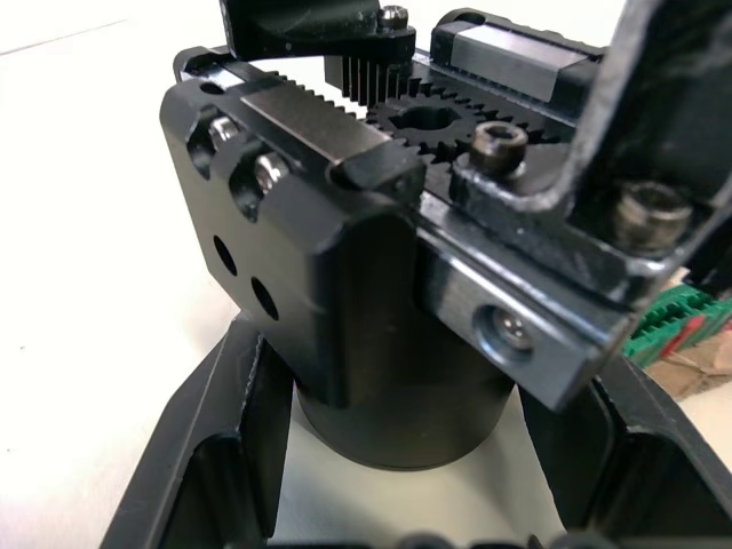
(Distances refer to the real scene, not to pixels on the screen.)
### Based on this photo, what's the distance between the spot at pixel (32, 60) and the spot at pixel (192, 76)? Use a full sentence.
A string stretched from the spot at pixel (32, 60) to the spot at pixel (192, 76) would measure 22.5 cm.

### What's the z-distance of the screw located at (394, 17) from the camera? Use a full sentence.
The screw located at (394, 17) sits 7.4 cm from the camera.

